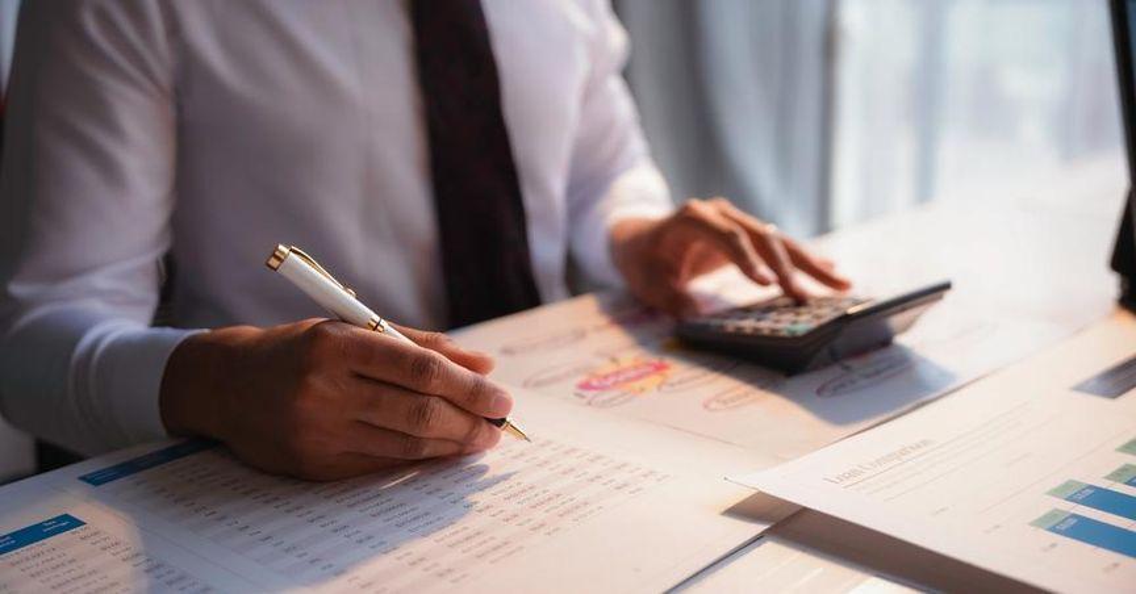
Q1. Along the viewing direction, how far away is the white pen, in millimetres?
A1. 702mm

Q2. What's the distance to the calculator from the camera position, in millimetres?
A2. 805mm

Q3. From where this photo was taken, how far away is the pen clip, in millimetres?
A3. 692mm

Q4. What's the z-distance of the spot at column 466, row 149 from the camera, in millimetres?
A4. 958mm

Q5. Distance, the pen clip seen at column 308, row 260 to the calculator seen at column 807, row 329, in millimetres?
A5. 244mm

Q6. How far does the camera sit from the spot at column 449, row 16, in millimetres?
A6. 946mm

